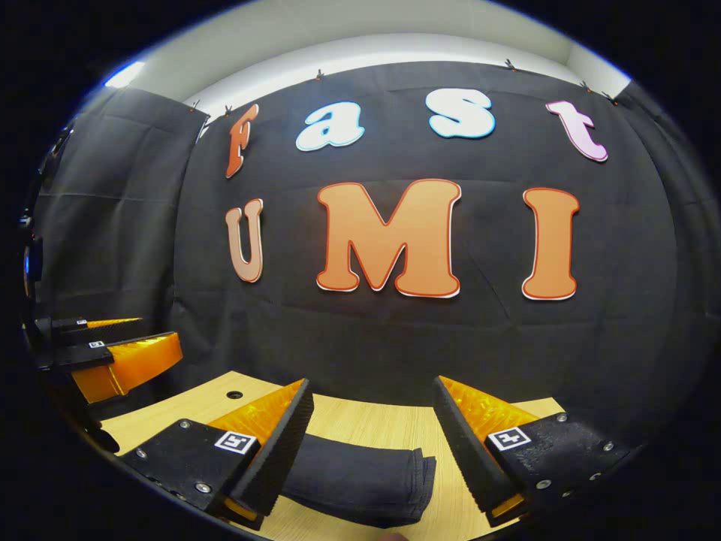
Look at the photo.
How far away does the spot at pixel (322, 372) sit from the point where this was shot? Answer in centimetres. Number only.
65.2
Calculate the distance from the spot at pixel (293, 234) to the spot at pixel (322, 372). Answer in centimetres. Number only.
46.2
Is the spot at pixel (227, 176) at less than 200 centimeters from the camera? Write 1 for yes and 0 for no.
1
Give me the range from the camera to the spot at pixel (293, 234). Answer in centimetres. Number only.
64.1
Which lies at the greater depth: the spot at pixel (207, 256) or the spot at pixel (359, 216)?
spot at pixel (207, 256)
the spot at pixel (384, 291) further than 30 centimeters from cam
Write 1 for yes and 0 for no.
1
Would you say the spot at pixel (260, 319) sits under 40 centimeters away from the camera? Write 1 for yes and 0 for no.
0
